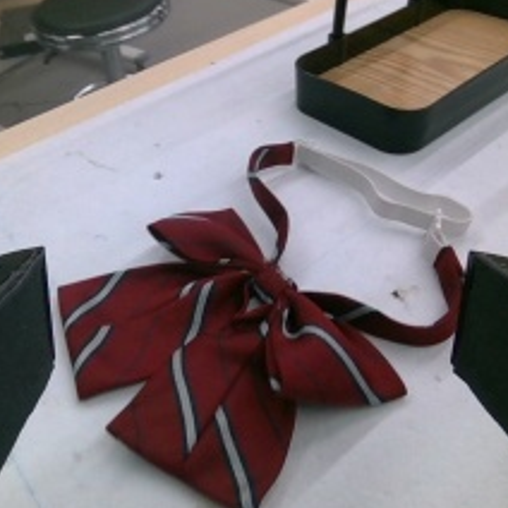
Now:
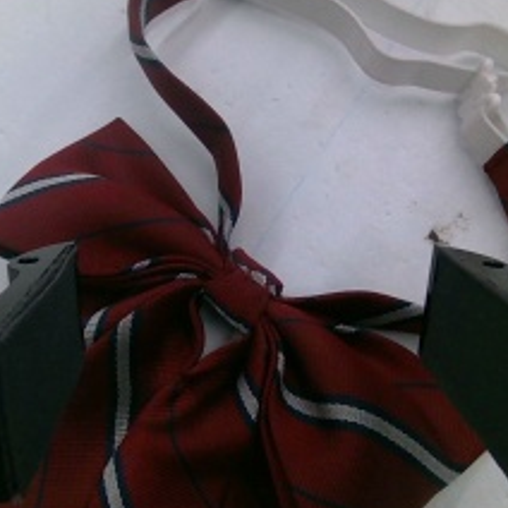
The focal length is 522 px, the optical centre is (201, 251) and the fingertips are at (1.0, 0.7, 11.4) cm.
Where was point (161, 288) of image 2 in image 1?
[231, 273]
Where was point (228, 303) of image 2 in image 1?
[264, 285]
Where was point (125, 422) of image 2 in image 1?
[194, 334]
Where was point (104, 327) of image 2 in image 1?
[196, 286]
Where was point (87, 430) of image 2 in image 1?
[171, 334]
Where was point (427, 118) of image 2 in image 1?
[406, 240]
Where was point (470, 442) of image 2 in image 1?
[393, 386]
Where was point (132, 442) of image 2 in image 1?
[195, 341]
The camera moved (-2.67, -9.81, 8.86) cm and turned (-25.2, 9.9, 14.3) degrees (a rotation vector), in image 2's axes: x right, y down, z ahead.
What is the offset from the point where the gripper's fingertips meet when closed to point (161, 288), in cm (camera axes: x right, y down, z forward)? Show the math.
Match in image 1: (231, 273)
Lens distortion: small
Corrected for the turn = (231, 273) rotated by (25.2, -9.9, -14.3) degrees = (113, 36)
Disparity in y = 36 − 288 = -252 px
Pixels from centre = 36 − 251 = -215 px
Depth = (focal length × move down − pixels from centre × move ahead) / disparity = (522 × (-9.81) − (-215) × 8.86) / (-252) = (-5120.82 − (-1904.9)) / (-252) = -3215.92 / (-252) = 12.8 cm
Right of the camera = (x − centre x) × depth / focal length = (161 − 201) × 12.8 / 522 = -1.0 cm
Down from the camera = (y − centre y) × depth / focal length = (288 − 251) × 12.8 / 522 = 0.9 cm
From the fingertips = (right, down, depth) − fingertips = (-1.0, 0.9, 12.8) − (1.0, 0.7, 11.4) = (-2.0, 0.2, 1.4) cm
Would the fingertips close on that exact spot? maybe
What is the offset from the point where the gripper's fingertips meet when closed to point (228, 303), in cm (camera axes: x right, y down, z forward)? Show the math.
Match in image 1: (264, 285)
Lens distortion: small
Corrected for the turn = (264, 285) rotated by (25.2, -9.9, -14.3) degrees = (151, 42)
Disparity in y = 42 − 303 = -261 px
Pixels from centre = 42 − 251 = -209 px
Depth = (focal length × move down − pixels from centre × move ahead) / disparity = (522 × (-9.81) − (-209) × 8.86) / (-261) = (-5120.82 − (-1851.74)) / (-261) = -3269.08 / (-261) = 12.5 cm
Right of the camera = (x − centre x) × depth / focal length = (228 − 201) × 12.5 / 522 = 0.6 cm
Down from the camera = (y − centre y) × depth / focal length = (303 − 251) × 12.5 / 522 = 1.2 cm
From the fingertips = (right, down, depth) − fingertips = (0.6, 1.2, 12.5) − (1.0, 0.7, 11.4) = (-0.4, 0.5, 1.1) cm
Would the fingertips close on that exact spot? maybe
